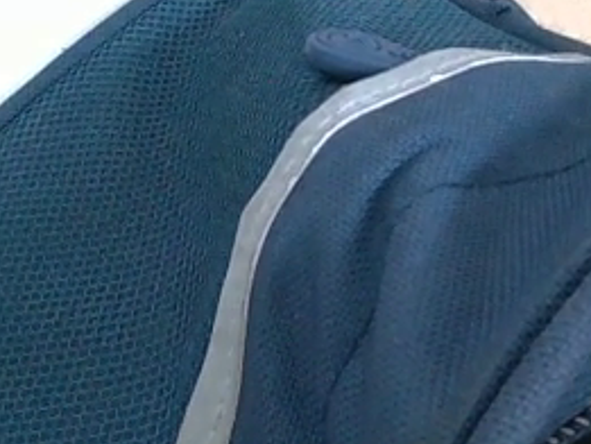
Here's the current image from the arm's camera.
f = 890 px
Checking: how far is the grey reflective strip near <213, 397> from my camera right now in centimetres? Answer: 13.3 centimetres
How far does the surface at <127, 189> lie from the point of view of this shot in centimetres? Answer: 15.6 centimetres
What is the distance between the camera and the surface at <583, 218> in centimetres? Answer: 8.6 centimetres
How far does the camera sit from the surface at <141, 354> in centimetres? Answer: 14.4 centimetres
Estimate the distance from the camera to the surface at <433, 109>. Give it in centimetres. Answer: 11.4 centimetres
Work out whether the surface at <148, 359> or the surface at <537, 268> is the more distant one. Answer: The surface at <148, 359>
